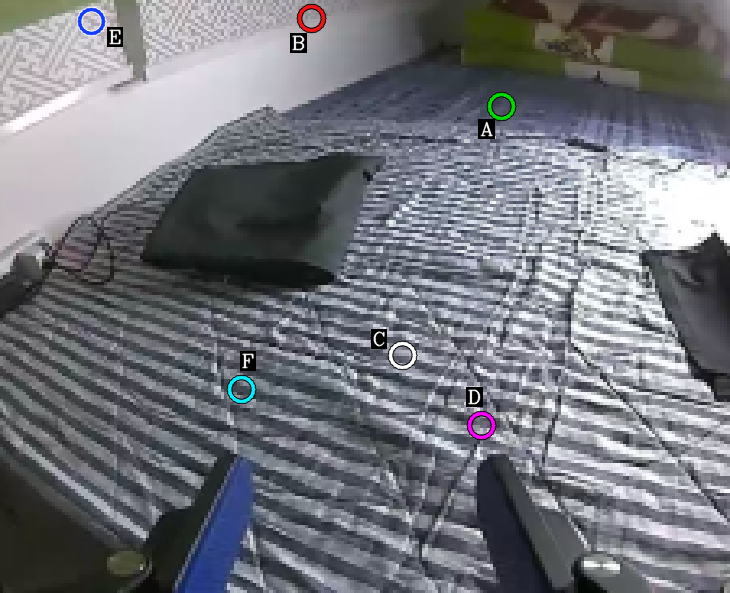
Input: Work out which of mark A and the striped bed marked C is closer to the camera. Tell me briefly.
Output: The striped bed marked C, I think.
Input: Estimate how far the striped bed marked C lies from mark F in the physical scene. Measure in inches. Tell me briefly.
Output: About 6.0 in, straight-line.
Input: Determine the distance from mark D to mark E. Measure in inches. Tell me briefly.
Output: I'd say 32.4 in.
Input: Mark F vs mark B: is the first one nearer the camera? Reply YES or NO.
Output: YES
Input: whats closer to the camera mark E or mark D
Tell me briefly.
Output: Mark D is nearer.
